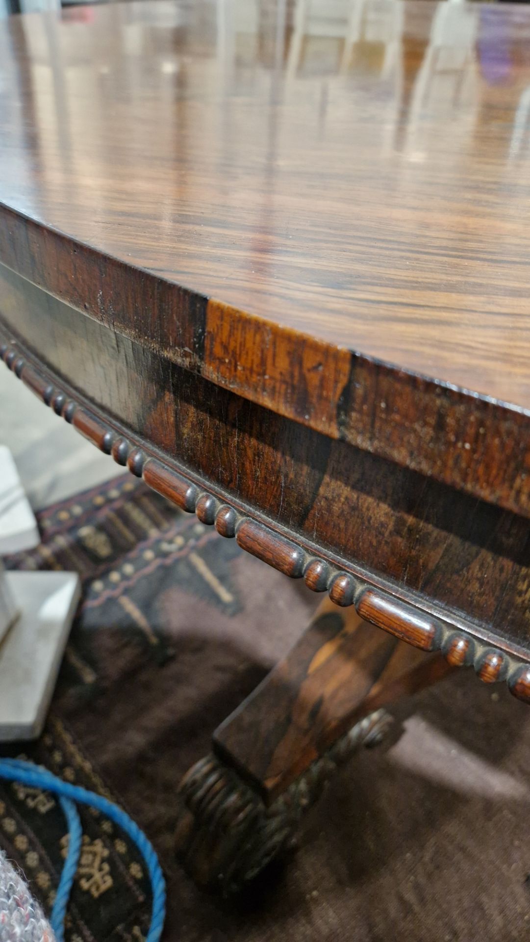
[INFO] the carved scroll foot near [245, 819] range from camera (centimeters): 73
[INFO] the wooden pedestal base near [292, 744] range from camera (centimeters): 72
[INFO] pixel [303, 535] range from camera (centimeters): 44
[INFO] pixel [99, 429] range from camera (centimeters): 50
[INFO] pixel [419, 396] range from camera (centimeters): 37
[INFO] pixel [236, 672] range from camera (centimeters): 93
